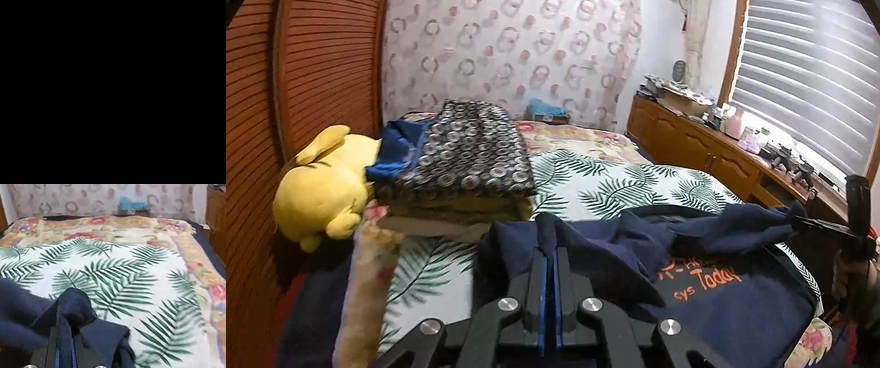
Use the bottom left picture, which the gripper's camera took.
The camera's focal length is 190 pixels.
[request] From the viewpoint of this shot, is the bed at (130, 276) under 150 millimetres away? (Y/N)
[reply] N
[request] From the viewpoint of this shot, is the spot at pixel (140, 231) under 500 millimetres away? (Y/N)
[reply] N
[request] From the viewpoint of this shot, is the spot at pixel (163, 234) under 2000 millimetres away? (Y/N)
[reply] Y
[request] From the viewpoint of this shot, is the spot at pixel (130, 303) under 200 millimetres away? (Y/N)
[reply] N
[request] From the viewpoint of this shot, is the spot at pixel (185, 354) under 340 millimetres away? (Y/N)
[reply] Y
